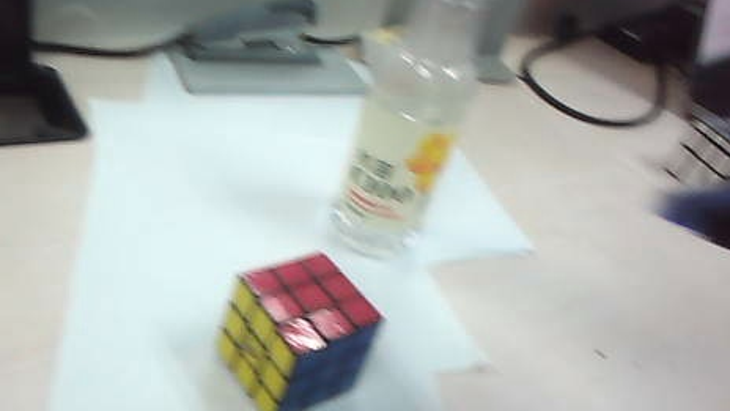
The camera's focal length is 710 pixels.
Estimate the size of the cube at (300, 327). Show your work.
Real size ≈ 7.9 cm
Endpoints: (233, 372), (357, 290)
Apparent size = √((357 − 233)² + (372 − 290)²) = 149 px
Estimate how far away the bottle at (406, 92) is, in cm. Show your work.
Real size ≈ 5.7 cm
Endpoints: (373, 84), (465, 108)
Apparent size = √((465 − 373)² + (108 − 84)²) = 95 px
Distance = focal length × real size / apparent size = 710 × 5.7 / 95 = 42.6 cm
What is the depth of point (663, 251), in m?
0.578
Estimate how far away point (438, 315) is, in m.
0.461
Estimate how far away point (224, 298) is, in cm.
43.4
